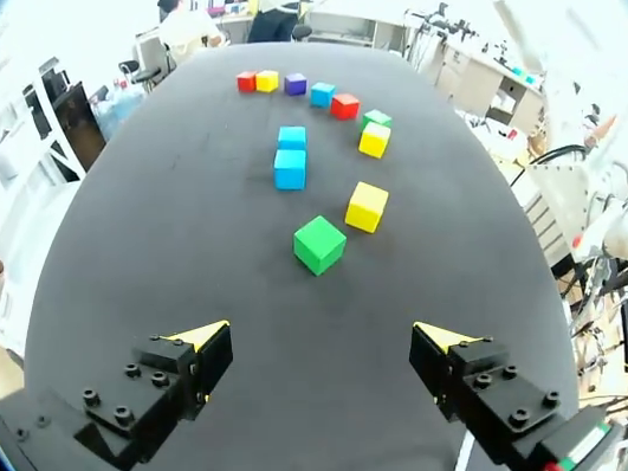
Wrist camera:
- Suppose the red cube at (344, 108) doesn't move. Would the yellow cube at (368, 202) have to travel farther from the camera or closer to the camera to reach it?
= farther
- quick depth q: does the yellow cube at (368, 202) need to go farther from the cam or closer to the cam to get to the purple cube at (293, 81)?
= farther
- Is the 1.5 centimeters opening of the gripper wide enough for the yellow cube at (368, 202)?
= No
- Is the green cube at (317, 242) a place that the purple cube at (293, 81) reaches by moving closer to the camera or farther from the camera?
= closer
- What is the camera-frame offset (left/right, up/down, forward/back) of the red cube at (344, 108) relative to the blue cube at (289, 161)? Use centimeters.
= right 6.7 / up 11.2 / forward 9.0
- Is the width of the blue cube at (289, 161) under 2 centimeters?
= No
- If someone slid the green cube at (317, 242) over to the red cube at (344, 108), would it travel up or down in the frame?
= up
